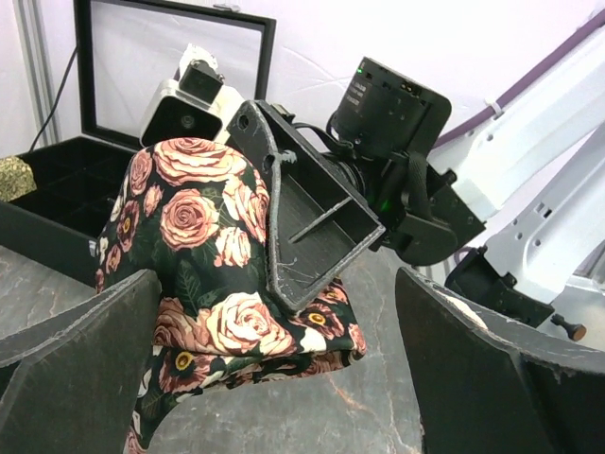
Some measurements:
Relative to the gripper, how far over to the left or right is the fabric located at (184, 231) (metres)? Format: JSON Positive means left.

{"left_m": 0.03}

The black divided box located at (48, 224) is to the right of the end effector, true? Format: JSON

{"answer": false}

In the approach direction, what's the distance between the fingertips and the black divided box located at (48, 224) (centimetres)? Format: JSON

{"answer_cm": 24}

